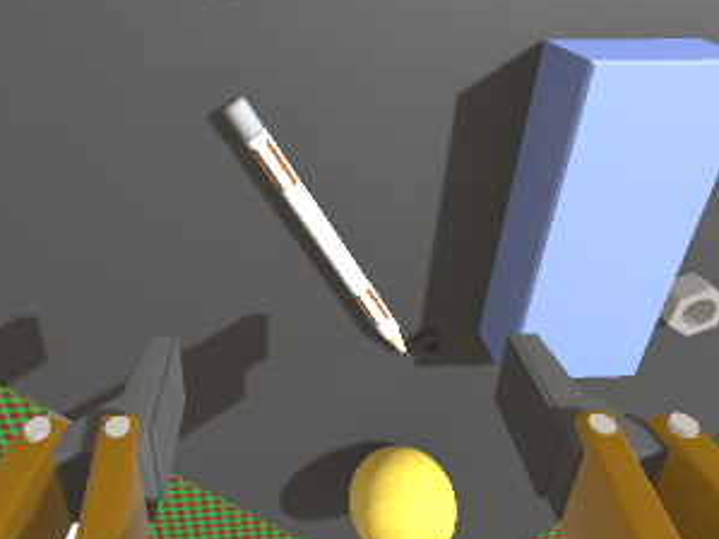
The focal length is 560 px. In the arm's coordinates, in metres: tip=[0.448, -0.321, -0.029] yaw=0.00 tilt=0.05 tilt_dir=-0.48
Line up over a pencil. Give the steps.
Pencil: pixel (311, 217)
Spot straight below the gripper: (315, 239)
Error right in the picture ≈ -0.002 m
Error up in the picture ≈ 0.009 m
Picture right, in the arm's axes = (cos(yaw), sin(yaw)) = (cos(0.00), sin(0.00)) = (1.000, 0.000)
Picture up, in the arm's axes = (-sin(yaw), cos(yaw)) = (0.000, 1.000)
Move = error right × picture right + error up × picture up = -0.002 × (1.000, 0.000) + 0.009 × (0.000, 1.000) = (-0.002, 0.009) m
Goal = tip + move = (0.448, -0.321) + (-0.002, 0.009) = (0.446, -0.312) m
Length of the move = √((-0.002)² + 0.009²) = 0.009 m
Already lined up (within 0.02 m)? 0.009 < 0.02, so yes
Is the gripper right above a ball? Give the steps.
Ball: pixel (402, 506)
Spot straight below the gripper: (315, 239)
Error right in the picture ≈ 0.032 m
Error up in the picture ≈ -0.102 m
Picture right, in the arm's axes = (cos(yaw), sin(yaw)) = (cos(0.00), sin(0.00)) = (1.000, 0.000)
Picture up, in the arm's axes = (-sin(yaw), cos(yaw)) = (0.000, 1.000)
Move = error right × picture right + error up × picture up = 0.032 × (1.000, 0.000) + (-0.102) × (0.000, 1.000) = (0.032, -0.102) m
Goal = tip + move = (0.448, -0.321) + (0.032, -0.102) = (0.480, -0.423) m
Length of the move = √(0.032² + (-0.102)²) = 0.107 m
Lined up (within 0.02 m)? 0.107 ≥ 0.02, so no
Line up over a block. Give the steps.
Block: pixel (611, 193)
Spot straight below the gripper: (315, 239)
Error right in the picture ≈ 0.081 m
Error up in the picture ≈ 0.026 m
Picture right, in the arm's axes = (cos(yaw), sin(yaw)) = (cos(0.00), sin(0.00)) = (1.000, 0.000)
Picture up, in the arm's axes = (-sin(yaw), cos(yaw)) = (0.000, 1.000)
Move = error right × picture right + error up × picture up = 0.081 × (1.000, 0.000) + 0.026 × (0.000, 1.000) = (0.081, 0.026) m
Goal = tip + move = (0.448, -0.321) + (0.081, 0.026) = (0.529, -0.295) m
Length of the move = √(0.081² + 0.026²) = 0.085 m
Already lined up (within 0.02 m)? 0.085 ≥ 0.02, so no
